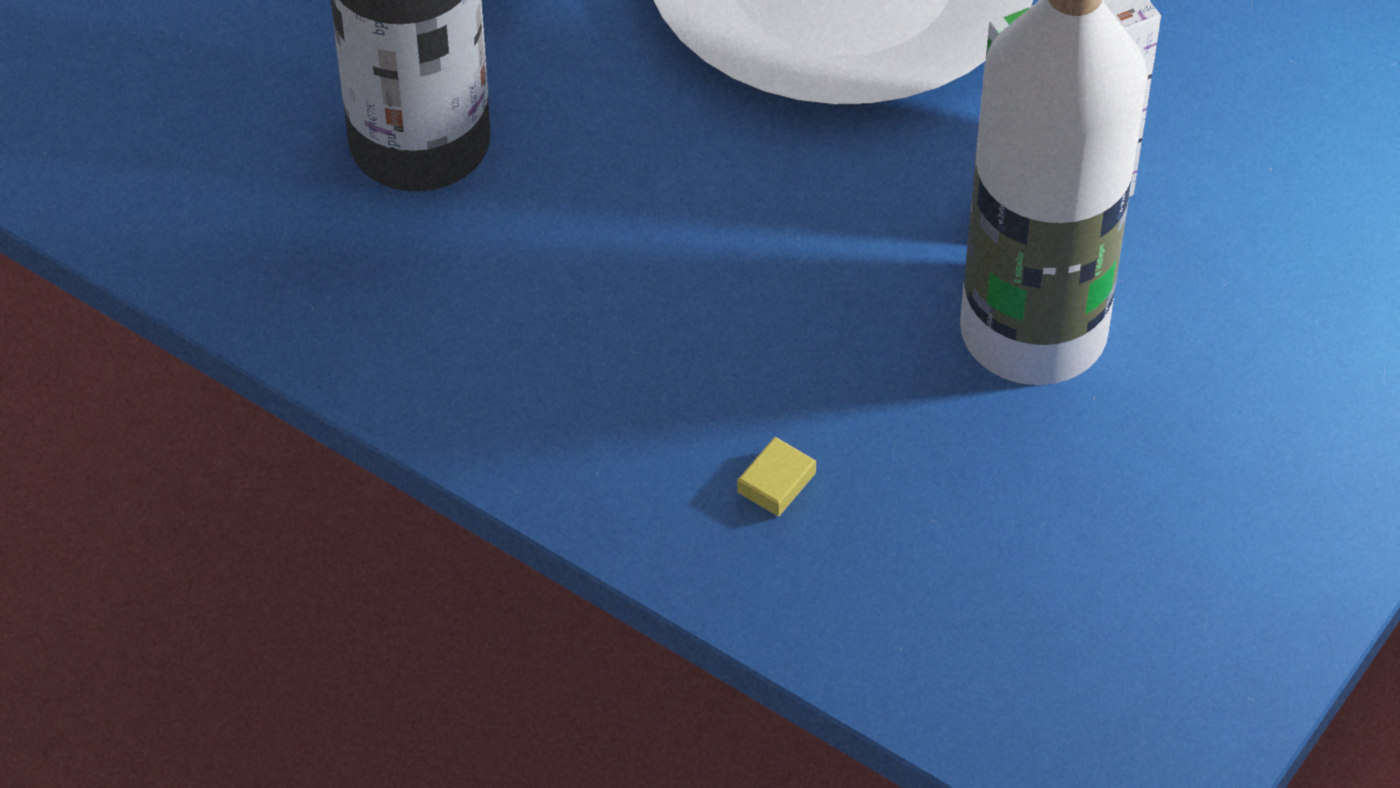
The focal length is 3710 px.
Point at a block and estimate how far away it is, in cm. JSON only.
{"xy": [776, 476], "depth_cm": 212.7}
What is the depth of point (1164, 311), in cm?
221.4
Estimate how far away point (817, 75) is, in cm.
230.3
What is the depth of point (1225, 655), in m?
2.08
